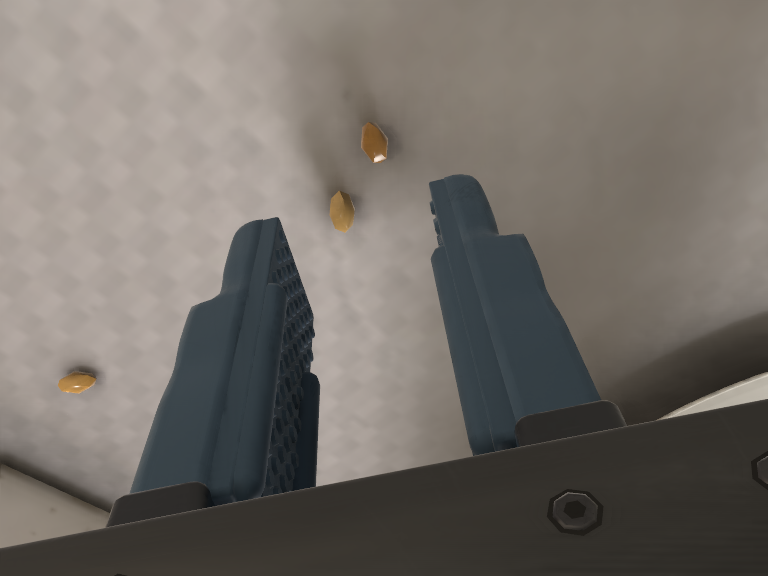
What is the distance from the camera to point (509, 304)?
10.2cm

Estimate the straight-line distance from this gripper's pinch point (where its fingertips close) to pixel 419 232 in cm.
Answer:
4.9

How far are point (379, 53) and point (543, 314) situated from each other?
99 mm

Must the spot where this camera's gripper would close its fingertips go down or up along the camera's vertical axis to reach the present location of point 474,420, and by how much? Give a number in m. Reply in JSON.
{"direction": "down", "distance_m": 0.025}

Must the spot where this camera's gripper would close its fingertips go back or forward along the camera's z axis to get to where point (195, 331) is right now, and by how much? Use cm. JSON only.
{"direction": "back", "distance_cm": 3.8}

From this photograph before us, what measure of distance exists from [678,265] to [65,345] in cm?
19.4

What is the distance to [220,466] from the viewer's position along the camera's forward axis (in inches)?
3.48

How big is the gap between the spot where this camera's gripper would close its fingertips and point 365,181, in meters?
0.04

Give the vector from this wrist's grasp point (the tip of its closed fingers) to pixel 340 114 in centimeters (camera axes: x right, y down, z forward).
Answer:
(-0.8, -3.8, 2.6)

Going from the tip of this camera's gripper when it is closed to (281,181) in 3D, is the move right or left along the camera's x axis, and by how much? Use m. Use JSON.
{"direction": "left", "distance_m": 0.025}

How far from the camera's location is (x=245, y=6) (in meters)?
0.16

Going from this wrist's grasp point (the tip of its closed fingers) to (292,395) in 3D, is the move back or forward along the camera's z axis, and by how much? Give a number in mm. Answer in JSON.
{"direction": "back", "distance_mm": 29}

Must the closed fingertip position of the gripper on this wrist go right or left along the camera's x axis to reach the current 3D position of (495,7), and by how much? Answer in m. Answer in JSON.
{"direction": "right", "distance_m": 0.031}

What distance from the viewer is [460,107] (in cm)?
18.0

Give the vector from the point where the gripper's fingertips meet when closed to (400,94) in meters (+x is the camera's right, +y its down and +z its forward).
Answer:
(0.008, -0.042, 0.024)

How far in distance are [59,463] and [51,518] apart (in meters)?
0.02

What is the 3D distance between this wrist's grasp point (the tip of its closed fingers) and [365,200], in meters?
0.04

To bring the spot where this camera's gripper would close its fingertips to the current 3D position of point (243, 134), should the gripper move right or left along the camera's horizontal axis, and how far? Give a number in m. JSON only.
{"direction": "left", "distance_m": 0.034}

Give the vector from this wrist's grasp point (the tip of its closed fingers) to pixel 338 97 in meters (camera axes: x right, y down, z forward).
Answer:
(-0.008, -0.041, 0.023)

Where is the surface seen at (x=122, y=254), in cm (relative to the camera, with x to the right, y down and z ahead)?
(-7.7, -1.0, 19.9)
